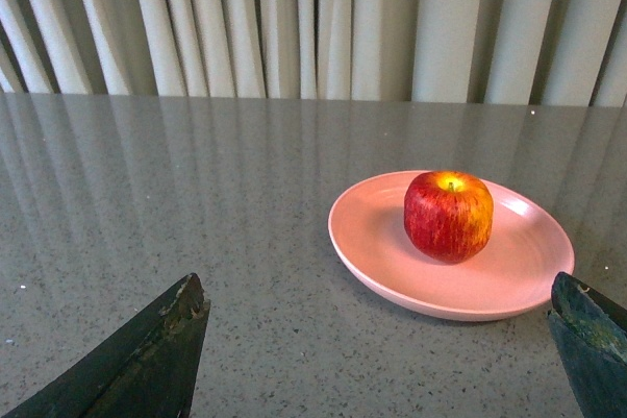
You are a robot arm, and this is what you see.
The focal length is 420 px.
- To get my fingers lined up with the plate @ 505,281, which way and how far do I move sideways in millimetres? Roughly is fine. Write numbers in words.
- right one hundred twenty-four millimetres
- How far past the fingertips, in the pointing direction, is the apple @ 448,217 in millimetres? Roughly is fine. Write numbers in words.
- one hundred seventy-seven millimetres
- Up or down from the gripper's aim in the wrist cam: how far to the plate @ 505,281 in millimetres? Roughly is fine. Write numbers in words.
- down one hundred fifty millimetres
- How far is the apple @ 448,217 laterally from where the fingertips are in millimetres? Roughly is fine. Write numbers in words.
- right seventy-six millimetres
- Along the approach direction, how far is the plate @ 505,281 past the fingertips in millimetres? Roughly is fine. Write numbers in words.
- one hundred sixty-three millimetres
